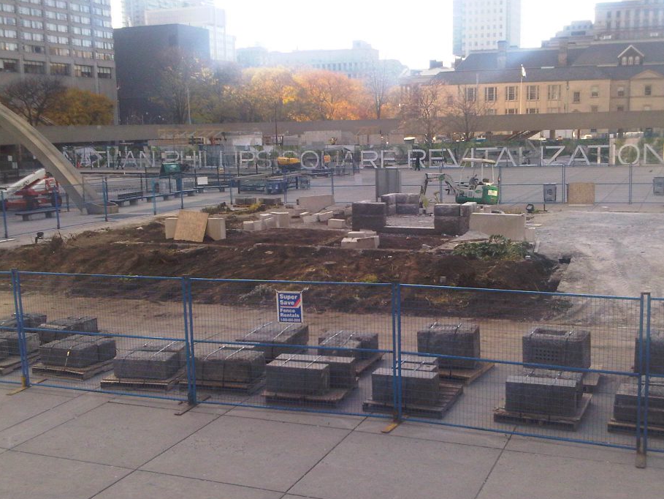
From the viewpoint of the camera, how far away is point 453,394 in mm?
9961

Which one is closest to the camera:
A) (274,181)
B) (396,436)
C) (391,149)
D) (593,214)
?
(396,436)

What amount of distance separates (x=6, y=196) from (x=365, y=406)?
31035 millimetres

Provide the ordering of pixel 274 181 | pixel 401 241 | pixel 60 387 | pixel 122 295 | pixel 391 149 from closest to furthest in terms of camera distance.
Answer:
1. pixel 60 387
2. pixel 122 295
3. pixel 401 241
4. pixel 274 181
5. pixel 391 149

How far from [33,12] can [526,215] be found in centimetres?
5437

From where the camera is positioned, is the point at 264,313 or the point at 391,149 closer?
the point at 264,313

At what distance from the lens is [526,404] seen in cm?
918

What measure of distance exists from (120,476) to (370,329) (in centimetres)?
666

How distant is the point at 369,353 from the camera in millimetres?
11709

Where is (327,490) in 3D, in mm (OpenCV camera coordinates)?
(-46, 2557, 7616)

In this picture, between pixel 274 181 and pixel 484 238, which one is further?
pixel 274 181

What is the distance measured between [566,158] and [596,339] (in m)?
58.0

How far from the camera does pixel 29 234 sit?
93.7 ft

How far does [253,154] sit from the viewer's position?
6954 cm

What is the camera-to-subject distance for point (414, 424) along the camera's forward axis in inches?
370

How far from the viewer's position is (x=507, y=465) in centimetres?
804

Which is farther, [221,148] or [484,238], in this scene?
[221,148]

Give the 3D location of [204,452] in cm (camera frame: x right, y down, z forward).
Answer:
(-154, 246, 870)

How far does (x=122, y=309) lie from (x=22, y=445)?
7.51m

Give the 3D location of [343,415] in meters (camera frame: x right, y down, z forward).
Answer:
(0.16, 2.25, 9.73)

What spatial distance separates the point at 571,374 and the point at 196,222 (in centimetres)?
1619

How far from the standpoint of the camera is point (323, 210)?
31970 mm

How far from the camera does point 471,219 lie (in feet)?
78.9
